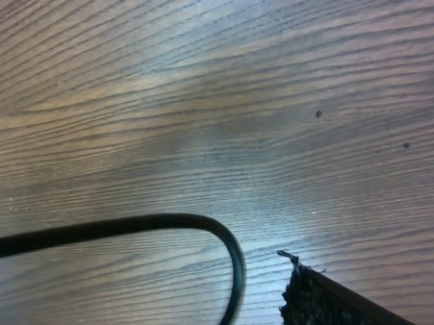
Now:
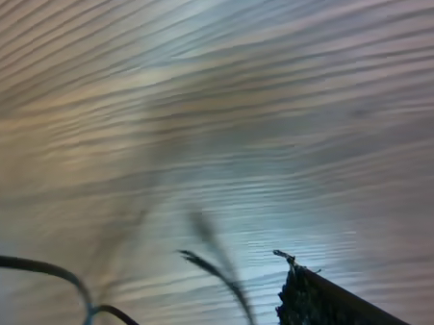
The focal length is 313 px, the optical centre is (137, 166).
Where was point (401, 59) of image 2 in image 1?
[348, 71]
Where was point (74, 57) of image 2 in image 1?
[84, 63]
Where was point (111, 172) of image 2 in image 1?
[113, 163]
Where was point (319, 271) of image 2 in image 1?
[289, 246]
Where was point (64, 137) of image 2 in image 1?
[73, 132]
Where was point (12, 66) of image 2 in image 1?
[29, 70]
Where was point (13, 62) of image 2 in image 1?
[30, 67]
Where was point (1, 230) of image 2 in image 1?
[11, 216]
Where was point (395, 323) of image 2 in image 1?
on the gripper
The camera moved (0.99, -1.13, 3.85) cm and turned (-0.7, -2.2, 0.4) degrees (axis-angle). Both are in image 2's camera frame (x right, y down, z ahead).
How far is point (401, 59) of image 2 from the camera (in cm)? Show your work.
Same point in image 1: (348, 71)
Lens distortion: small
Corrected for the turn = (348, 71) rotated by (0.7, 2.2, -0.4) degrees = (366, 63)
Disparity in x = 366 - 401 = -35 px
Pixels from centre = 366 - 137 = 229 px
Depth = (focal length · move right - pixels from centre · move ahead) / disparity = (313 · 0.99 - 229 · 3.85) / (-35) = (309.87 - 881.65) / (-35) = -571.78 / (-35) = 16.3 cm
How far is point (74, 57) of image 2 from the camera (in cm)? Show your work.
Same point in image 1: (84, 63)
Lens distortion: small
Corrected for the turn = (84, 63) rotated by (0.7, 2.2, -0.4) degrees = (95, 60)
Disparity in x = 95 - 74 = 21 px
Pixels from centre = 95 - 137 = -42 px
Depth = (focal length · move right - pixels from centre · move ahead) / disparity = (313 · 0.99 - (-42) · 3.85) / 21 = (309.87 - (-161.7)) / 21 = 471.57 / 21 = 22.5 cm
